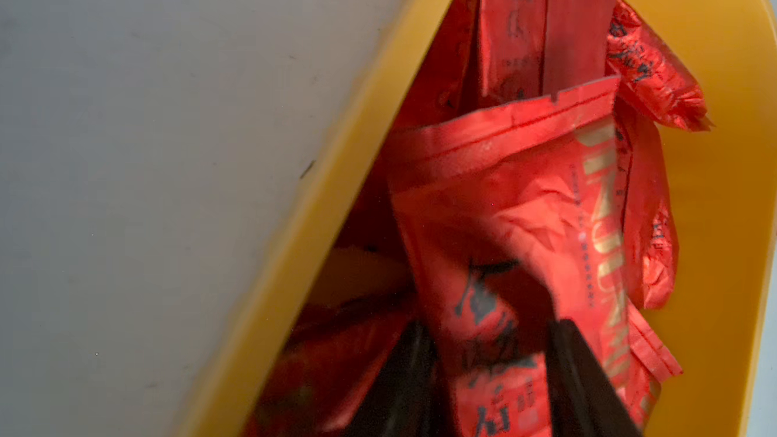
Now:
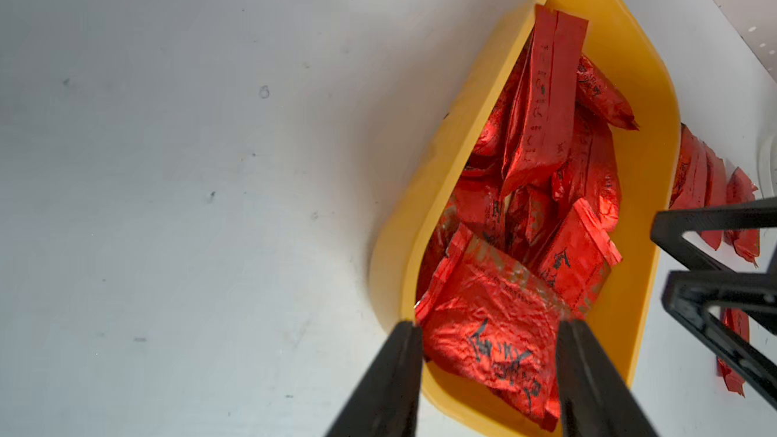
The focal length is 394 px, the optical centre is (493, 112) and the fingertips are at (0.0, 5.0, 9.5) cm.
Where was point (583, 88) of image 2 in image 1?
[618, 68]
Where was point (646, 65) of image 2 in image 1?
out of view
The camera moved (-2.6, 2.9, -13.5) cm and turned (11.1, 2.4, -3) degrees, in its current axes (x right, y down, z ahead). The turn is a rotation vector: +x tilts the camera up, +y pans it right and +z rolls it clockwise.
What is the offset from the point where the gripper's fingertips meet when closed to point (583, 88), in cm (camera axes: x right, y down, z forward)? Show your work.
In image 1: (618, 68)
Lens distortion: small
Without the rotation = (618, 68) rotated by (-11.1, -2.4, 3) degrees = (600, 151)
Shift in y = 151 - 88 = 63 px
Pixels from centre = 151 - 112 = 39 px
Depth = (focal length * move down - pixels from centre * move ahead) / shift = (394 * 2.9 - 39 * (-13.5)) / 63 = (1142.6 - (-526.5)) / 63 = 1669.1 / 63 = 26.5 cm
Right of the camera = (x - centre x) * depth / focal length = (583 - 493) * 26.5 / 394 = 6.1 cm
Down from the camera = (y - centre y) * depth / focal length = (88 - 112) * 26.5 / 394 = -1.6 cm
From the fingertips = (right, down, depth) - fingertips = (6.1, -1.6, 26.5) - (0.0, 5.0, 9.5) = (6.1, -6.6, 17.0) cm
If I closed now, would that point be between the fingertips? no
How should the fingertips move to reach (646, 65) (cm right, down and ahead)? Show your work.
In image 1: out of view, so can't triangulate
Depth by eye ≈ 29.7 cm
Right of the camera ≈ 11.6 cm
Down from the camera ≈ -3.3 cm
From the fingertips = (right, down, depth) - fingertips = (11.6, -3.3, 29.7) - (0.0, 5.0, 9.5) = (11.6, -8.3, 20.2) cm
If I closed now, would that point be between the fingertips? no
